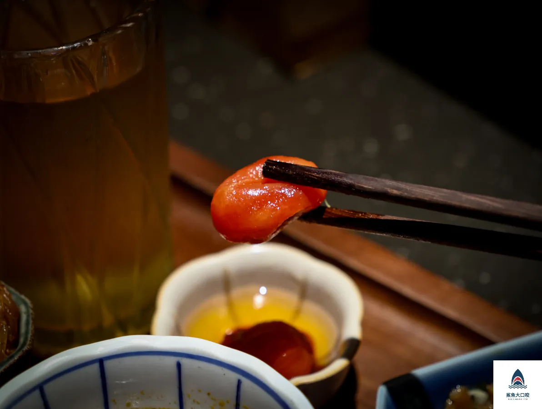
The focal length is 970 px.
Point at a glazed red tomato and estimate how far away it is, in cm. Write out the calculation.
Pixel: (260, 202)
Edges: (213, 217), (325, 191)
Apparent span = √((325 - 213)² + (217 - 191)²) = 115 px
True span ≈ 3.3 cm
Depth = focal length × true span / apparent span = 970 × 3.3 / 115 = 27.8 cm
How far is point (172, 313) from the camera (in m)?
0.32
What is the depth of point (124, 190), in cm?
31.2
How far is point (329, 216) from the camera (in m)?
0.28
